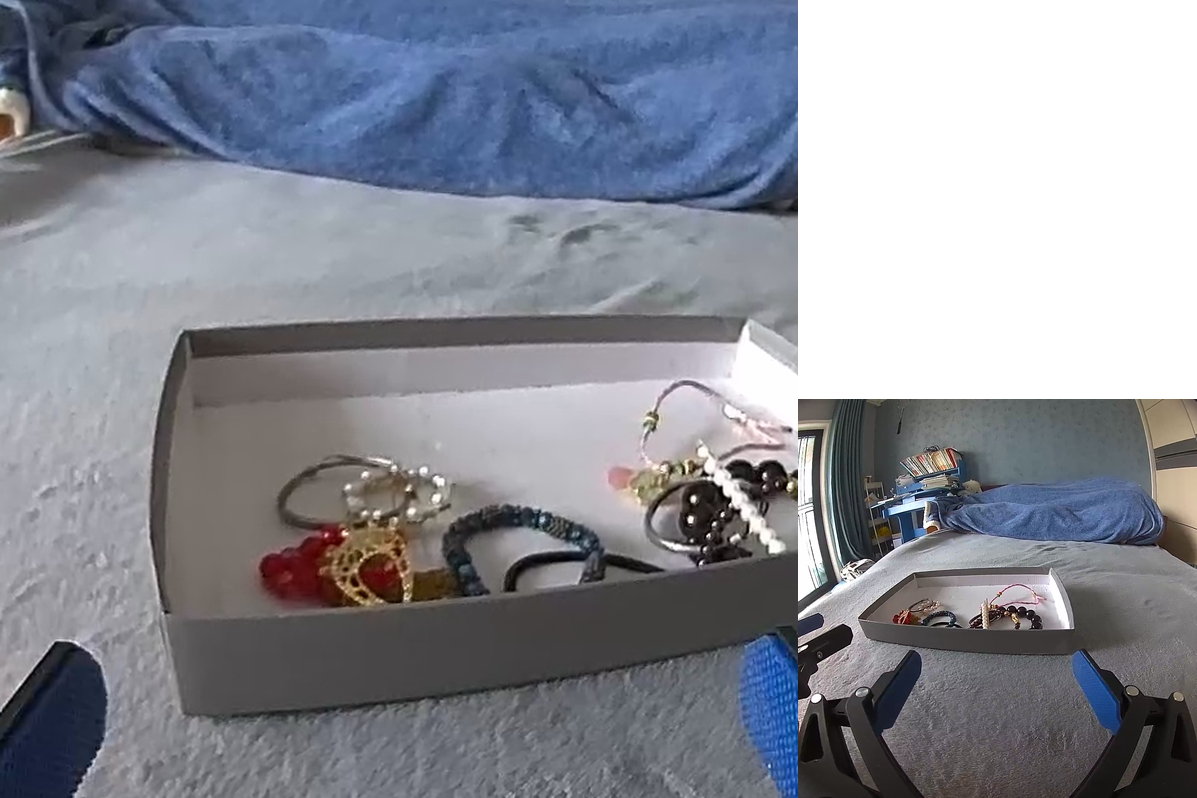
point [759, 252] camera distance:
73.0 centimetres
point [381, 495] camera distance:
28.3 centimetres
the shallow grey cardboard tray at [530, 643] camera distance:
19.7 centimetres
the crumpled blue blanket at [491, 89] camera distance:
95.9 centimetres
the gold pendant at [343, 569] camera distance:
23.0 centimetres
point [512, 70] camera distance:
97.5 centimetres
point [512, 70] → the gold pendant at [343, 569] length:
90.3 centimetres
